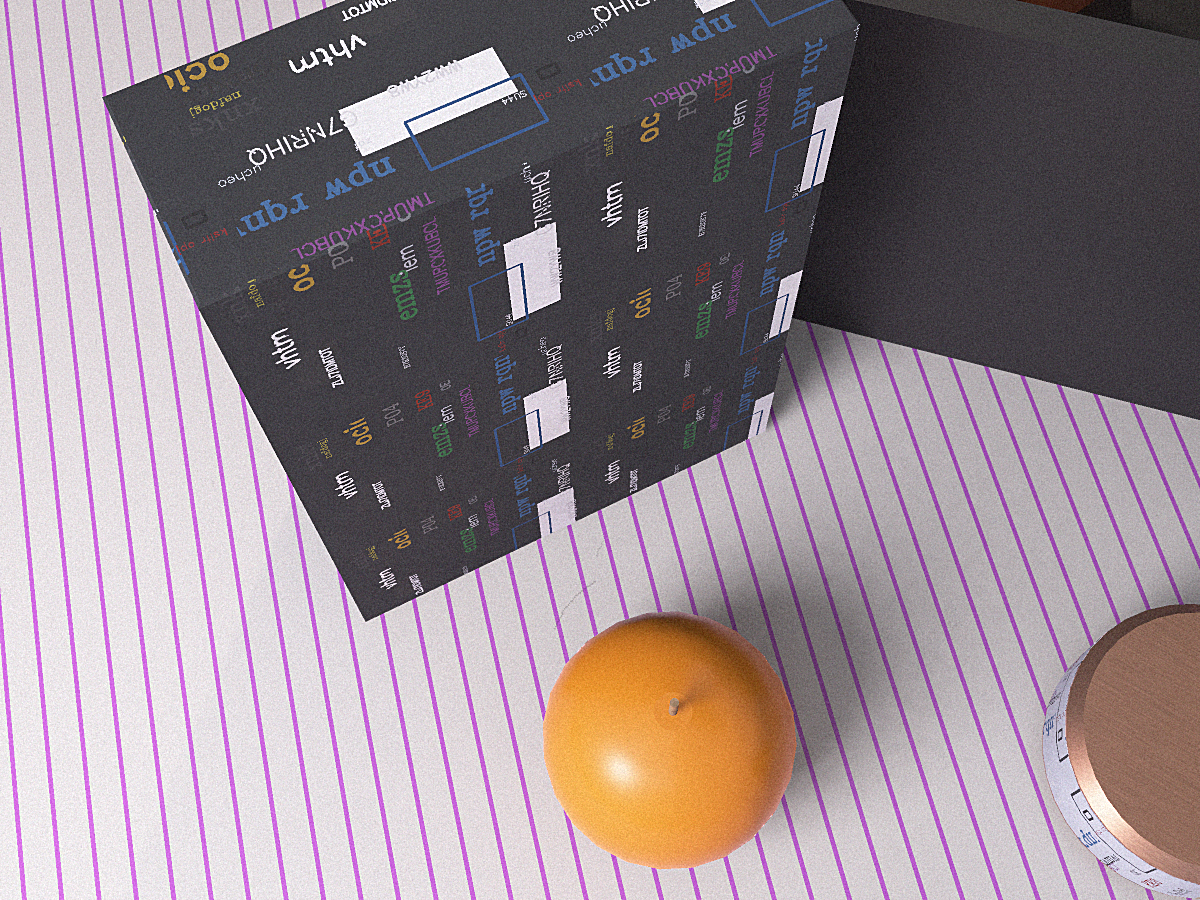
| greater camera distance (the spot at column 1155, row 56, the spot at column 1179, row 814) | The spot at column 1179, row 814. |
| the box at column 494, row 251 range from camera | 0.328 m. |
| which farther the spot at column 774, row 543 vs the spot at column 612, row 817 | The spot at column 774, row 543. |
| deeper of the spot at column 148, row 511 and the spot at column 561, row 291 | The spot at column 148, row 511. |
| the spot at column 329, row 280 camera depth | 0.307 m. |
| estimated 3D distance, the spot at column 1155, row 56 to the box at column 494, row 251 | 0.177 m. |
